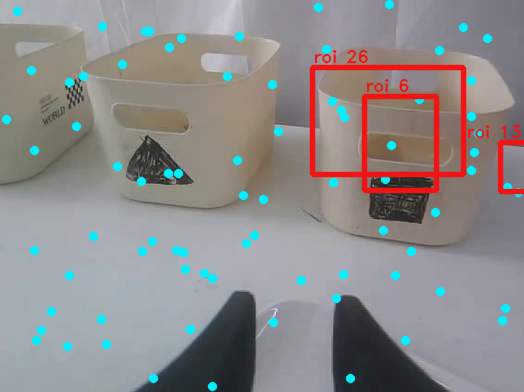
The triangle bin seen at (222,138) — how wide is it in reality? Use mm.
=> 234 mm
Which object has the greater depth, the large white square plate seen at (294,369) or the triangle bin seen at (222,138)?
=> the triangle bin
